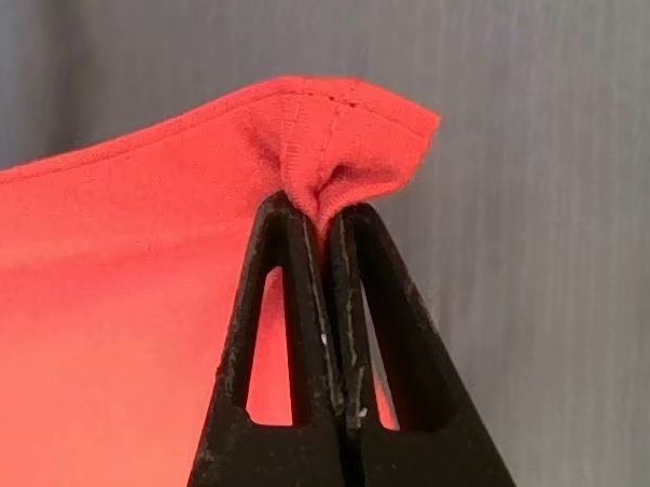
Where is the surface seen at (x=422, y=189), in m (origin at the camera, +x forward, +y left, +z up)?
(0.199, -0.027, 0.016)

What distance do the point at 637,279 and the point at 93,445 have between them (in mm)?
161

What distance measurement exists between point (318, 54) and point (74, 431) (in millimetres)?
124

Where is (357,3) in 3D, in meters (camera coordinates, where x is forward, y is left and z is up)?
(0.189, -0.008, 0.066)

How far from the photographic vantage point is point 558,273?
20.6cm

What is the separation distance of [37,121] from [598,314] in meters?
0.168

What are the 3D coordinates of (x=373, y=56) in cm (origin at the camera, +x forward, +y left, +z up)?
(19.2, -1.3, 5.2)

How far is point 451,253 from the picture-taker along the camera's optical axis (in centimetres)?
20.3

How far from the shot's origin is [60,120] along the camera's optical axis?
0.602 feet

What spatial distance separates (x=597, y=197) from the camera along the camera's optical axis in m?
0.204

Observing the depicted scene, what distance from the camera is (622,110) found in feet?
0.659

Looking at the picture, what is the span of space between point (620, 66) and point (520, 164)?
3.8cm

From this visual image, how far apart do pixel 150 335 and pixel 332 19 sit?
98 millimetres

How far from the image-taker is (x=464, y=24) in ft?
0.633

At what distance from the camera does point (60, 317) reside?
177mm

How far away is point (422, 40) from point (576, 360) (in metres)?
0.102

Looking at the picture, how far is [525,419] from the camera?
21.2 cm

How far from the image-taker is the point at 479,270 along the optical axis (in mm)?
204
